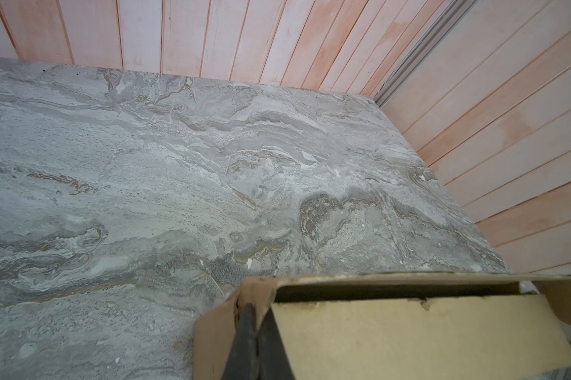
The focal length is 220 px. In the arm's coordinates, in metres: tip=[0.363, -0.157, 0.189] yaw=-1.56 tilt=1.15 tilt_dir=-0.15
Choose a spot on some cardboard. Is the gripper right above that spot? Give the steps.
Cardboard: pixel (252, 291)
Where the gripper would land: (254, 316)
Error right in the picture ≈ -0.005 m
Error up in the picture ≈ 0.005 m
Picture right, in the arm's axes = (cos(yaw), sin(yaw)) = (cos(-1.56), sin(-1.56)) = (0.011, -1.000)
Picture up, in the arm's axes = (-sin(yaw), cos(yaw)) = (1.000, 0.011)
Move = error right × picture right + error up × picture up = -0.005 × (0.011, -1.000) + 0.005 × (1.000, 0.011) = (0.005, 0.005) m
New position = tip + move = (0.363, -0.157) + (0.005, 0.005) = (0.368, -0.152) m
Distance to move = √(0.005² + 0.005²) = 0.007 m
Lined up (within 0.02 m)? 0.007 < 0.02, so yes
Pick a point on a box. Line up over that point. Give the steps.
Box: pixel (424, 325)
Where the gripper would land: (254, 316)
Error right in the picture ≈ 0.106 m
Error up in the picture ≈ 0.000 m
Picture right, in the arm's axes = (cos(yaw), sin(yaw)) = (cos(-1.56), sin(-1.56)) = (0.011, -1.000)
Picture up, in the arm's axes = (-sin(yaw), cos(yaw)) = (1.000, 0.011)
Move = error right × picture right + error up × picture up = 0.106 × (0.011, -1.000) + 0.000 × (1.000, 0.011) = (0.001, -0.106) m
New position = tip + move = (0.363, -0.157) + (0.001, -0.106) = (0.364, -0.263) m
Distance to move = √(0.001² + (-0.106)²) = 0.106 m
Lined up already (within 0.02 m)? 0.106 ≥ 0.02, so no
